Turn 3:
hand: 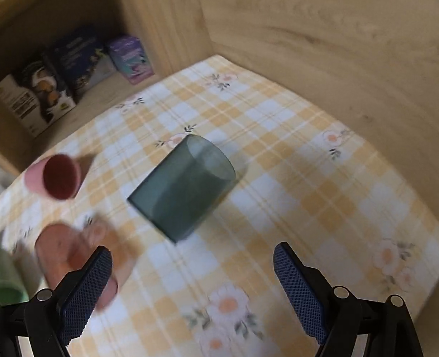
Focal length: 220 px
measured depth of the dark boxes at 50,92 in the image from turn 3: 17.8 inches
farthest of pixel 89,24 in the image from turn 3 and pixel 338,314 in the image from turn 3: pixel 89,24 in the image from turn 3
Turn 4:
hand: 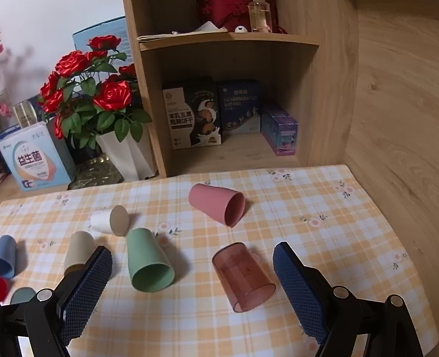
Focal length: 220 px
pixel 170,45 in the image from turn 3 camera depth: 15.9 inches
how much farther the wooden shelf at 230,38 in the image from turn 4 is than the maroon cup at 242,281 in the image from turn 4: 4.8 inches
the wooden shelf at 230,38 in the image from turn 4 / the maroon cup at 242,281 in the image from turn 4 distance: 17.7 inches
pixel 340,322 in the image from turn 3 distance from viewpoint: 2.2 inches
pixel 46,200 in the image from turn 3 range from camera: 11.5 inches
